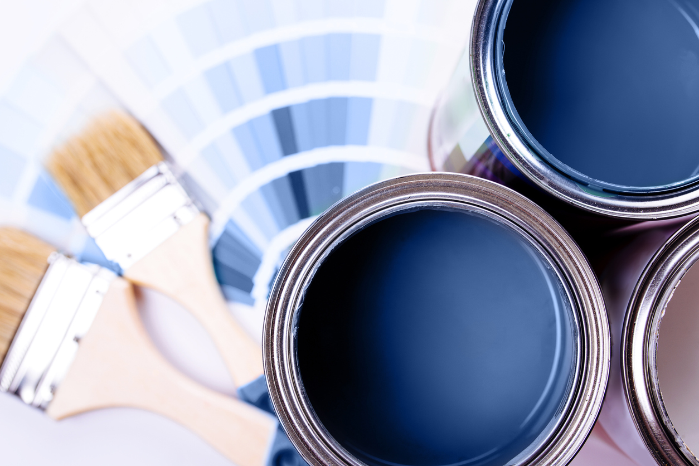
**Question:** Please tell me the depth of the wooden brush handle @ (199, 295) as seen from the camera. Roughly is fine.
**Answer:** 292 millimetres

**Question:** Estimate the distance from the camera to the paint brush @ (149, 226). Roughly is fine.
**Answer:** 293 millimetres

**Question:** When you look at this picture and think about how far things are from the camera, which would you say is nearer, the spot at (579, 141) or the spot at (62, 92)?
**Answer:** The spot at (579, 141)

**Question:** From where this photo was taken, how far away is the bristle @ (102, 159)? Roughly is fine.
**Answer:** 296 millimetres

**Question:** Guess how far the metal ferrule @ (140, 215) is from the lens. Roughly is fine.
**Answer:** 294 millimetres

**Question:** Need depth of the spot at (326, 20) from the camera. Roughly is fine.
**Answer:** 299 millimetres

**Question:** Estimate the distance that separates the bristle @ (102, 159) and the wooden brush handle @ (199, 295). Roughly is fine.
**Answer:** 76 millimetres

